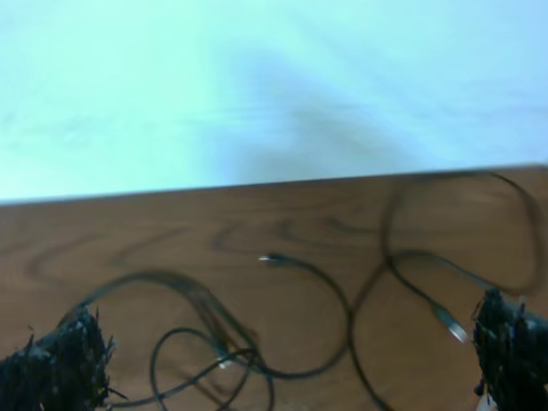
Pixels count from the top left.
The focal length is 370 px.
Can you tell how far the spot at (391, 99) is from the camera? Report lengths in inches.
17.9

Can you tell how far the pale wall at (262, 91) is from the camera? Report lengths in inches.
16.5

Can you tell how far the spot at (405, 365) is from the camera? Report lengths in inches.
17.5

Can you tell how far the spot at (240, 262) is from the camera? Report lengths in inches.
19.9

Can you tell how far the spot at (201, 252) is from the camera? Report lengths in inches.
20.0

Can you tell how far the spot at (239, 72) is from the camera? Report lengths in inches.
15.5

